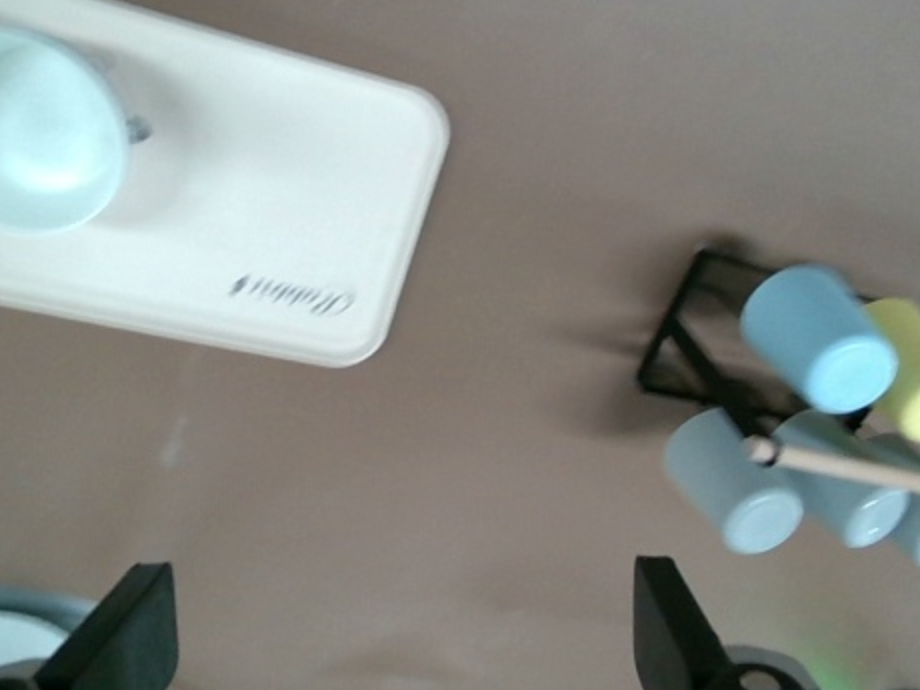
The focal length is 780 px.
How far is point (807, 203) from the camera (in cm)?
60.3
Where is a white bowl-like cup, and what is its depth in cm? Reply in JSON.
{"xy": [9, 127], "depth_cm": 47.5}
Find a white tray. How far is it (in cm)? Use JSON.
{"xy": [259, 233], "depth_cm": 54.7}
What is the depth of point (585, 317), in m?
0.621
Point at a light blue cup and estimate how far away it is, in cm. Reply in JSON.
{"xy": [805, 321], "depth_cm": 49.3}
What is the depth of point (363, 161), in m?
0.534
